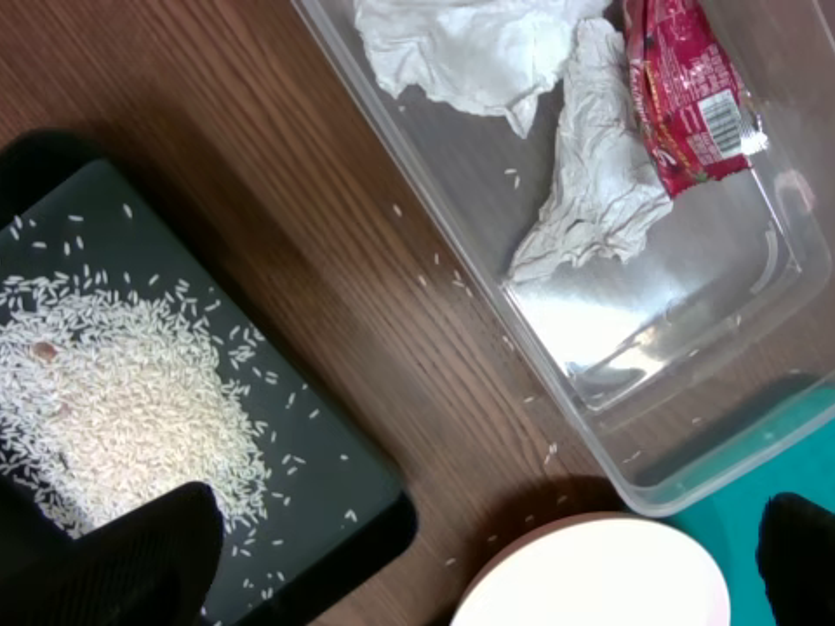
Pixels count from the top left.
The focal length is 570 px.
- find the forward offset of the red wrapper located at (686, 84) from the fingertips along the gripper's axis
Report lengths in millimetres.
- 235 millimetres or so.
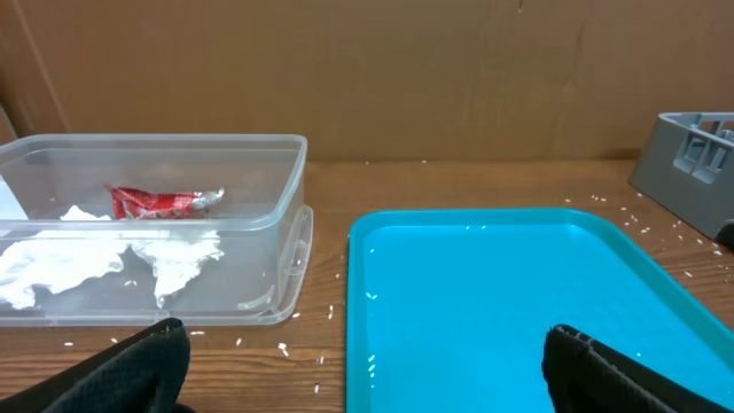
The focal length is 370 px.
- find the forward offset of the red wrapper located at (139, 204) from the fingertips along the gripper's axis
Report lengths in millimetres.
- 295 millimetres or so.
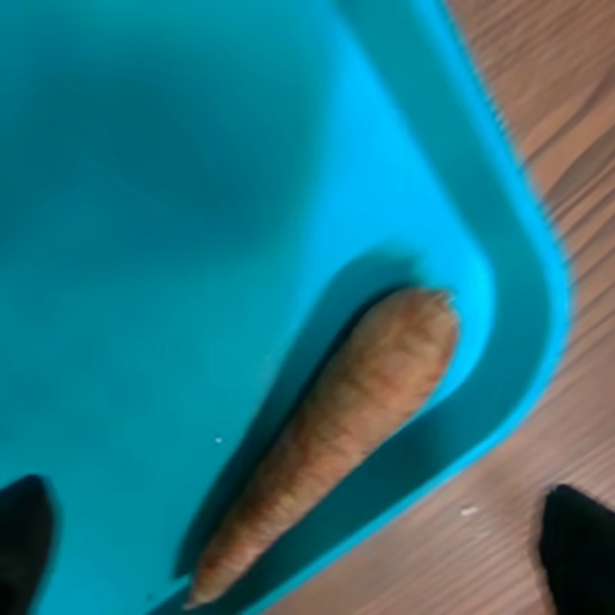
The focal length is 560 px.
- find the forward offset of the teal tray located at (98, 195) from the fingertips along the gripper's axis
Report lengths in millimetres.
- 62 millimetres or so.
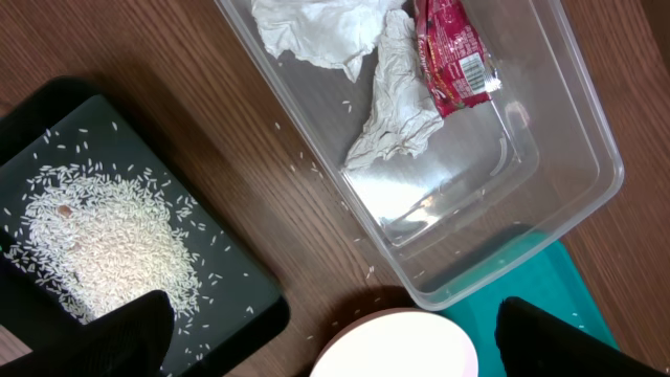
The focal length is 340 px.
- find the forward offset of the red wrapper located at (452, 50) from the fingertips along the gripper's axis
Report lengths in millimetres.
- 234 millimetres or so.
